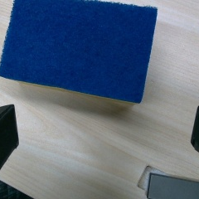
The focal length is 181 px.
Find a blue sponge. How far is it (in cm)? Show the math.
Pixel: (79, 46)
Opposite edges: (8, 30), (149, 56)
Apparent span = √((149 - 8)² + (56 - 30)²) = 143 px
True span ≈ 10.9 cm
Depth = focal length · true span / apparent span = 181 · 10.9 / 143 = 13.8 cm
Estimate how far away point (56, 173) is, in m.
0.16
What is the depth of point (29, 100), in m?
0.17
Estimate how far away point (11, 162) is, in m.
0.17
